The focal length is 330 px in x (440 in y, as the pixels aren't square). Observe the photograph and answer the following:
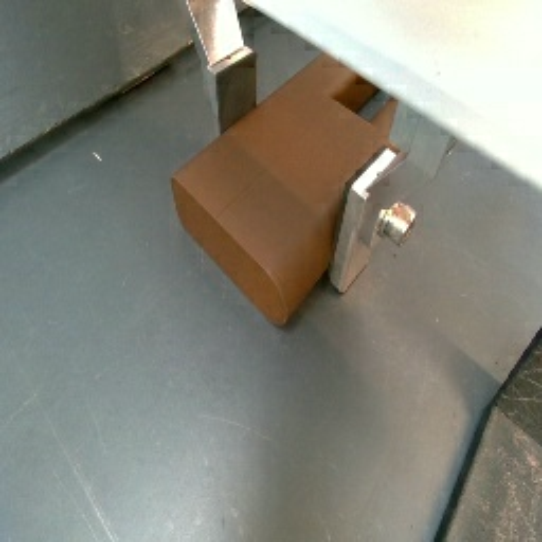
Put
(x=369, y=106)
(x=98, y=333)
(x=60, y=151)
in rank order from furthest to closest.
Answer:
(x=369, y=106) > (x=60, y=151) > (x=98, y=333)

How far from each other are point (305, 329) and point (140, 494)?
6.9 cm

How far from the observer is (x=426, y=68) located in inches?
2.50

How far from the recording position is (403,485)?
0.336 ft

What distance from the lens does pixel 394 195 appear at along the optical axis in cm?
11.7

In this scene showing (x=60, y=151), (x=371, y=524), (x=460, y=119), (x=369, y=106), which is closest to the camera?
(x=460, y=119)

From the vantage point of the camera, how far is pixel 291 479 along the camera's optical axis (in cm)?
10.3

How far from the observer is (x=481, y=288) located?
0.136 meters

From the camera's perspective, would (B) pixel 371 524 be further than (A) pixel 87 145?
No

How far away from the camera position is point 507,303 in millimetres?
132

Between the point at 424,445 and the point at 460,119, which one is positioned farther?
the point at 424,445

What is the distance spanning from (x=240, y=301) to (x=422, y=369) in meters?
0.070

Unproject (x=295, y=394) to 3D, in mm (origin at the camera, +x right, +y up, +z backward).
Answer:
(11, -32, -115)

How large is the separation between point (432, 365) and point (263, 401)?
2.47 inches

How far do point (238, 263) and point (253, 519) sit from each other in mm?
68

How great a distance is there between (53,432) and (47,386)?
1.4 centimetres

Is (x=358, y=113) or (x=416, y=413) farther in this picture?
(x=358, y=113)

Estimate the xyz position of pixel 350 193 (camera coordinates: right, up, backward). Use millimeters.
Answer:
(29, 21, -114)

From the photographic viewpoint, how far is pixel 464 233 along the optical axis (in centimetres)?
14.9

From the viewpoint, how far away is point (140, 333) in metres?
0.125

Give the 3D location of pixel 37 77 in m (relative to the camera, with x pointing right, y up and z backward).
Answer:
(-0.113, 0.073, -0.163)

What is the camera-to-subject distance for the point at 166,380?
11.7 centimetres

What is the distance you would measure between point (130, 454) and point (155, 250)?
6.3cm
